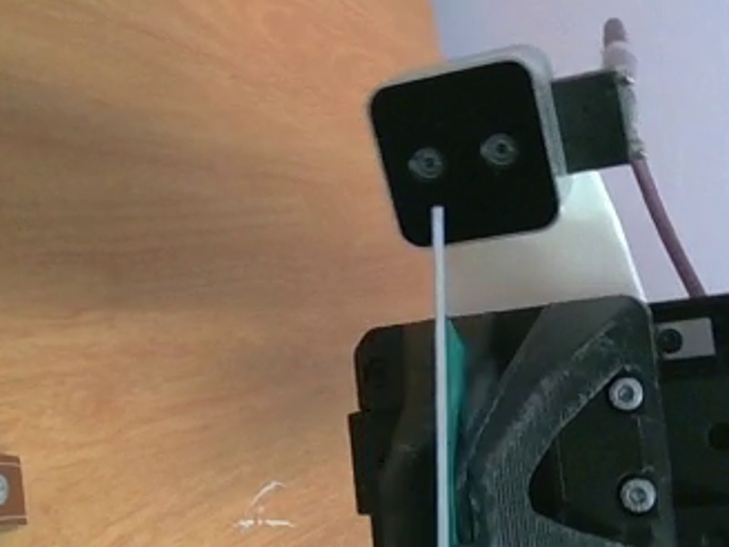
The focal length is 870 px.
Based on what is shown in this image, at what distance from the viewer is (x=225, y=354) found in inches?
16.37

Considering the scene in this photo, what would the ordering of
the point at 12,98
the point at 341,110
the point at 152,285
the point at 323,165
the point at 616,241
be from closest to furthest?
1. the point at 616,241
2. the point at 12,98
3. the point at 152,285
4. the point at 323,165
5. the point at 341,110

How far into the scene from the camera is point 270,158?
48.3 centimetres

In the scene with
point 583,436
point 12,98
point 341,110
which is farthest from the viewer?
point 341,110

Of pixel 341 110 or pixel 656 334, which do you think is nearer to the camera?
pixel 656 334

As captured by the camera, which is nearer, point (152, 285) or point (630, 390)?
point (630, 390)

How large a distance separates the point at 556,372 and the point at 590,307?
0.032 m

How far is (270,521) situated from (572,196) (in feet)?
0.890

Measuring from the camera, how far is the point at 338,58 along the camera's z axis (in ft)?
1.911

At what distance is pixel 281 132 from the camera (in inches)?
19.65

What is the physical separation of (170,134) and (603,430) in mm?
285

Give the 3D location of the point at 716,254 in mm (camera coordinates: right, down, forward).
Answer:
(294, -16, 705)

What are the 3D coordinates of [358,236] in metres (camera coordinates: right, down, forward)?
(-0.003, -0.023, 0.561)

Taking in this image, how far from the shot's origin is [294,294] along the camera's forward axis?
47.9 cm

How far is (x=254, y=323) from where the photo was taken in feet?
1.448

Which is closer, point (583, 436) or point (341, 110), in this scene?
point (583, 436)

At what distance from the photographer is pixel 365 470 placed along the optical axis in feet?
0.705

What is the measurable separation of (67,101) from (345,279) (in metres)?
0.220

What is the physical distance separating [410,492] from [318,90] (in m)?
0.447

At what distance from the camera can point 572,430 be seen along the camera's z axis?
181 millimetres

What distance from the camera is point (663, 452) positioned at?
0.182 meters

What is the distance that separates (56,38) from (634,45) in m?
0.528

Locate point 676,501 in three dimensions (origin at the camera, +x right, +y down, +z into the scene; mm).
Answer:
(72, 52, 194)
